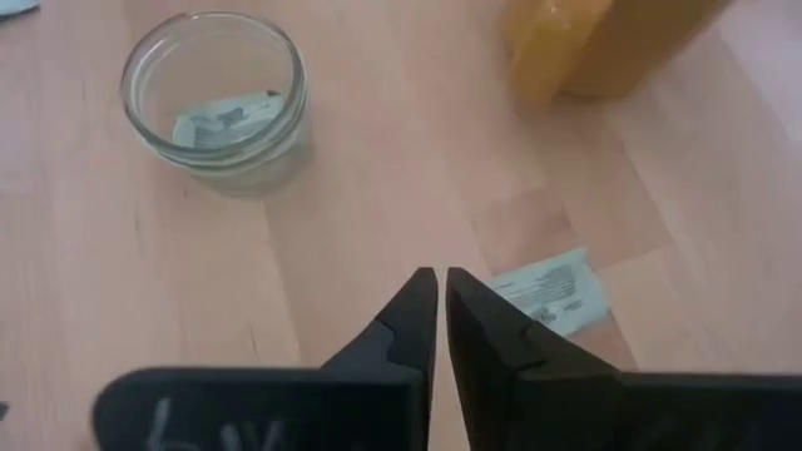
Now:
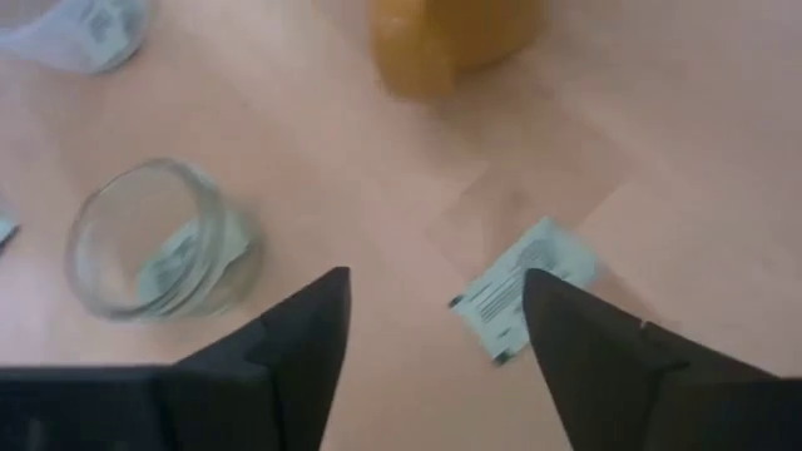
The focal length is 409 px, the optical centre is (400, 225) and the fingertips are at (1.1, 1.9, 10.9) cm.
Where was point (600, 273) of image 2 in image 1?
[608, 317]
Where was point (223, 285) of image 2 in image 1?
[260, 171]
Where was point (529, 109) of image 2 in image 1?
[598, 150]
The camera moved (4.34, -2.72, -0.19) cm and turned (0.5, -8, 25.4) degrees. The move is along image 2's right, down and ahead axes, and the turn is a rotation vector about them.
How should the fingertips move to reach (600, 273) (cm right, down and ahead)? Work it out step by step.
In image 1: (608, 317)
Lens distortion: small
Without the rotation = (608, 317) rotated by (-0.5, 8, -25.4) degrees = (707, 209)
Parallax in x = 707 − 600 = 107 px
Pixels from centre = 707 − 400 = 307 px
Depth = (focal length × move right − pixels from centre × move ahead) ÷ parallax = (409 × 4.34 − 307 × (-0.19)) ÷ 107 = (1775.06 − (-58.33)) ÷ 107 = 1833.39 ÷ 107 = 17.1 cm
Right of the camera = (x − centre x) × depth ÷ focal length = (600 − 400) × 17.1 ÷ 409 = 8.4 cm
Down from the camera = (y − centre y) × depth ÷ focal length = (273 − 225) × 17.1 ÷ 409 = 2.0 cm
From the fingertips = (right, down, depth) − fingertips = (8.4, 2.0, 17.1) − (1.1, 1.9, 10.9) = (7.3, 0.1, 6.2) cm
Between the fingers? no
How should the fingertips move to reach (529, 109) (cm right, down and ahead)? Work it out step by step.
In image 1: (598, 150)
Lens distortion: small
Without the rotation = (598, 150) rotated by (-0.5, 8, -25.4) degrees = (615, 52)
Parallax in x = 615 − 529 = 86 px
Pixels from centre = 615 − 400 = 215 px
Depth = (focal length × move right − pixels from centre × move ahead) ÷ parallax = (409 × 4.34 − 215 × (-0.19)) ÷ 86 = (1775.06 − (-40.85)) ÷ 86 = 1815.91 ÷ 86 = 21.1 cm
Right of the camera = (x − centre x) × depth ÷ focal length = (529 − 400) × 21.1 ÷ 409 = 6.7 cm
Down from the camera = (y − centre y) × depth ÷ focal length = (109 − 225) × 21.1 ÷ 409 = -6.0 cm
From the fingertips = (right, down, depth) − fingertips = (6.7, -6.0, 21.1) − (1.1, 1.9, 10.9) = (5.6, -7.9, 10.2) cm
Between the fingers? no
